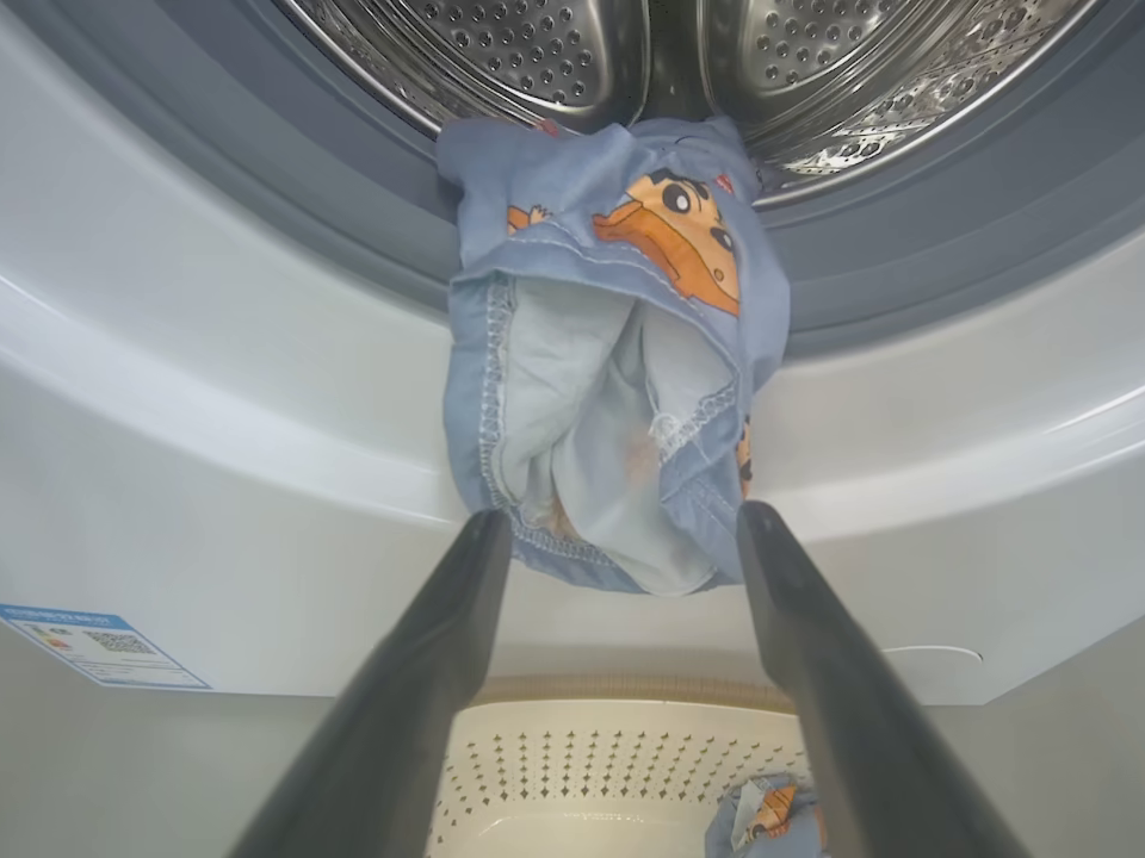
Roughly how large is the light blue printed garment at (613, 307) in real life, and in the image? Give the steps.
Actual size ≈ 15.4 cm
Endpoints: (613, 126), (613, 589)
Size in the image = 589 - 126 = 463 px
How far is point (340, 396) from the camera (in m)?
0.194
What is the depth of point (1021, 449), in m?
0.213
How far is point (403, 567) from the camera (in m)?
0.243
